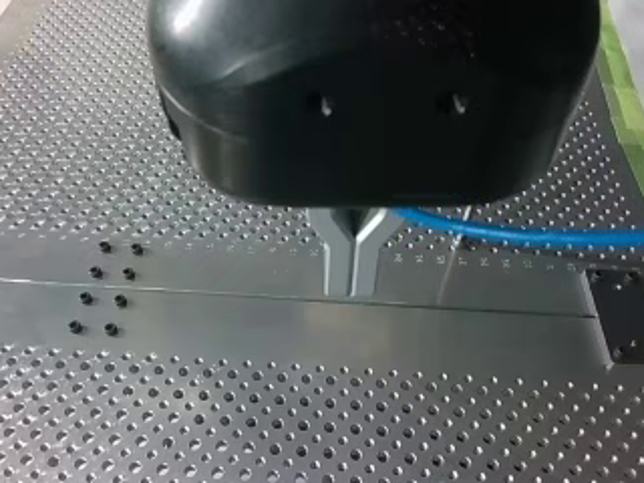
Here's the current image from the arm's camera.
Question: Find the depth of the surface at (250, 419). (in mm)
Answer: 468 mm

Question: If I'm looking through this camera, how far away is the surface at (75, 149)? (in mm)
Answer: 664 mm

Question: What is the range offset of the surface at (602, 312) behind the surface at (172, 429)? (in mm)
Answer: 85 mm

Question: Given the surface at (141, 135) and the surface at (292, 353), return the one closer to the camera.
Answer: The surface at (292, 353)

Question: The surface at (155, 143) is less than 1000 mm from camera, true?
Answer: Yes

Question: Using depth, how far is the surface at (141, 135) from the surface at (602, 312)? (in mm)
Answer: 502 mm

